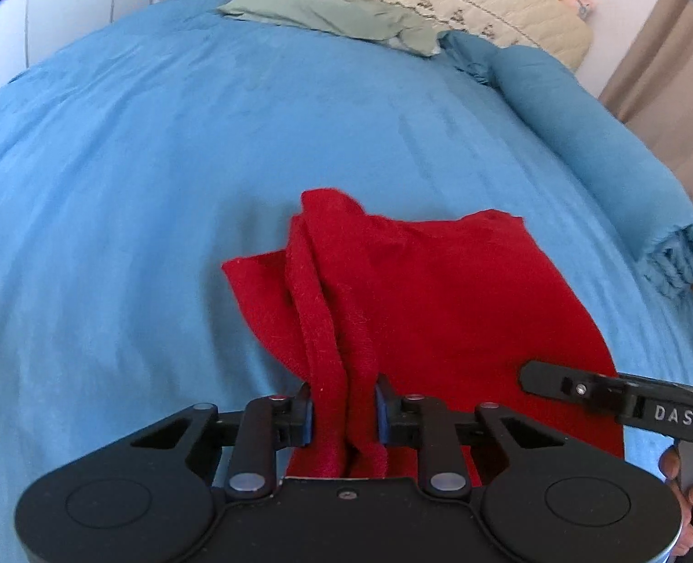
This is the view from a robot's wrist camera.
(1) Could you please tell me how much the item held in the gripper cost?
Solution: I'm sorry, but I can't tell its price from the photo.
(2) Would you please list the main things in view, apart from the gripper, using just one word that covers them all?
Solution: Fabrics
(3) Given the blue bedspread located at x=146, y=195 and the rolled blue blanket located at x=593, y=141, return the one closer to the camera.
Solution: the blue bedspread
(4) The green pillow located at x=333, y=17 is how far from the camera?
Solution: 75.5cm
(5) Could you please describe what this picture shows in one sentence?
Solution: A black gripper is holding a piece of red fabric above a bed with a blue cover, with more bedding in the background.
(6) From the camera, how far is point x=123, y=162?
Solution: 24.6cm
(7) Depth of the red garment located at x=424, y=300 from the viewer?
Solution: 20.4cm
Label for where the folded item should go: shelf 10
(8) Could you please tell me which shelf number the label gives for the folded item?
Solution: The label gives shelf 10.
